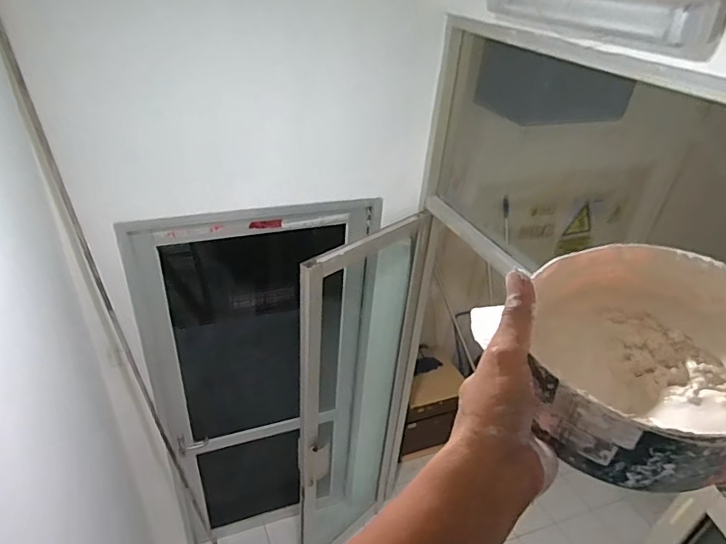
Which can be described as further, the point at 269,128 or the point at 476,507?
the point at 269,128

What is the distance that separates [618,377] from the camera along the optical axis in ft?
1.282

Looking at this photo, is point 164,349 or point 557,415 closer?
point 557,415

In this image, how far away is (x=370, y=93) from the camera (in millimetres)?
1855

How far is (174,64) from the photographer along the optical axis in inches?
63.16

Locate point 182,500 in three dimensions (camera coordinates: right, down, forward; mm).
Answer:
(-868, 1103, 2284)

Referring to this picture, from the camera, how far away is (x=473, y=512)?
0.956 feet

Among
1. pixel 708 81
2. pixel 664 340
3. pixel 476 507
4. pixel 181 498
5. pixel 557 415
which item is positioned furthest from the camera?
pixel 181 498

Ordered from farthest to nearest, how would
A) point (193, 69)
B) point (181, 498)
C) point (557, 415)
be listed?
point (181, 498) > point (193, 69) > point (557, 415)

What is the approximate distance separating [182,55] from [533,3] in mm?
998

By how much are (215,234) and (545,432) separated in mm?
1680

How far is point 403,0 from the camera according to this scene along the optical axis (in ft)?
5.530

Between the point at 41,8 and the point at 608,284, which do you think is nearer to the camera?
the point at 608,284

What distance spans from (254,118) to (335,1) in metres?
0.437

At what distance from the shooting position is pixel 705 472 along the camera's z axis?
12.47 inches

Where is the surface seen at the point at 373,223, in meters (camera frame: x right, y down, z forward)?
(0.041, -0.183, 2.074)

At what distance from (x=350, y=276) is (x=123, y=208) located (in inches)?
36.63

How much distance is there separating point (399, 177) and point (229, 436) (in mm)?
1426

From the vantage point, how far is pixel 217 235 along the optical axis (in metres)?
1.884

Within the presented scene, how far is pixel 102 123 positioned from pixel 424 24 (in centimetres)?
104.3

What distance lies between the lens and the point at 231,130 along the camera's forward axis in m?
1.775

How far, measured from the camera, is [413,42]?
5.769ft

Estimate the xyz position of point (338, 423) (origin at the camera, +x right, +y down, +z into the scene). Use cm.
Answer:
(-13.1, 79.8, 255.5)
